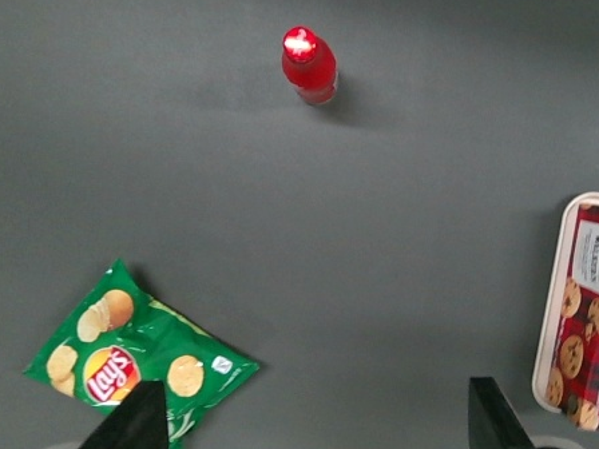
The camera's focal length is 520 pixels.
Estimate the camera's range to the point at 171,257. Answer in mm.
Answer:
635 mm
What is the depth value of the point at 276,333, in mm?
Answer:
631 mm
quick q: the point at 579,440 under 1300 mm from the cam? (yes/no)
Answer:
yes
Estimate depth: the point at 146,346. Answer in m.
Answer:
0.581 m
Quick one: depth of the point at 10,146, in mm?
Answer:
643 mm
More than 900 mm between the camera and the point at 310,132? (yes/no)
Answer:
no
